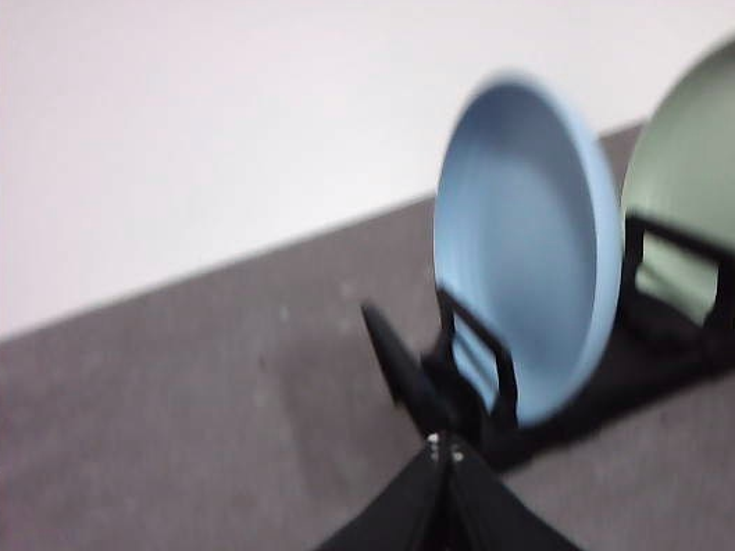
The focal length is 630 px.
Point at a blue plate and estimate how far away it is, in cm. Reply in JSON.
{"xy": [528, 246], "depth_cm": 38.4}
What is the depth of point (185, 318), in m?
0.643
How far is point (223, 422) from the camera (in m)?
0.470
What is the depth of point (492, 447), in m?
0.352
